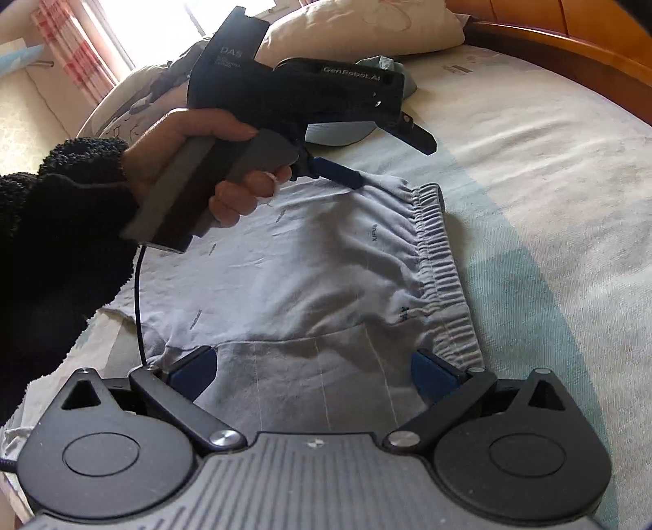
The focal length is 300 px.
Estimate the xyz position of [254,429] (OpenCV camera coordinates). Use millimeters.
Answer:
(-36, 87, 162)

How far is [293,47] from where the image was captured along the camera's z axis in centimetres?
52.3

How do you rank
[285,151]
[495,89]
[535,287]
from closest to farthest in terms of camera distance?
[535,287] → [285,151] → [495,89]

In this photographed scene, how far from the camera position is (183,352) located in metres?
0.23

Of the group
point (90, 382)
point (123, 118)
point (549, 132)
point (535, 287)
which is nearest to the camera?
point (90, 382)

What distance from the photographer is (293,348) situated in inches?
7.36

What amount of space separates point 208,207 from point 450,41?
689 mm

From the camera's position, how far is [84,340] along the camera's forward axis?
0.36 metres

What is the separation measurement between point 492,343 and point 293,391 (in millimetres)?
114

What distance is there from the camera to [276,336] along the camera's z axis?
0.20 m

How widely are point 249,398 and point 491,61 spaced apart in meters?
0.67

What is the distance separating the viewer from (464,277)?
0.17m

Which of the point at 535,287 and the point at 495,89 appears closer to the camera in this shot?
the point at 535,287

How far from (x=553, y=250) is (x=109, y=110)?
1.07m

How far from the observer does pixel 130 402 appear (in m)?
0.07

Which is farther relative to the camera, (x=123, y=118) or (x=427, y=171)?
(x=123, y=118)

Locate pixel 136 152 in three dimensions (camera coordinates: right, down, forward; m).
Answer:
(-0.109, -0.078, 0.150)

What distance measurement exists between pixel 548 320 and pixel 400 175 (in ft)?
0.63

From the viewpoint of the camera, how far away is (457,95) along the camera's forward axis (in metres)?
0.34

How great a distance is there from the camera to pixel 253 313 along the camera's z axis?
22.8 centimetres

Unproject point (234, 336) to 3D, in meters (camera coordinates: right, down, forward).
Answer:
(-0.059, 0.041, 0.213)

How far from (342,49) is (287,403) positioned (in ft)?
2.21

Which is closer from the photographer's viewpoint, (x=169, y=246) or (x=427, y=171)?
(x=169, y=246)
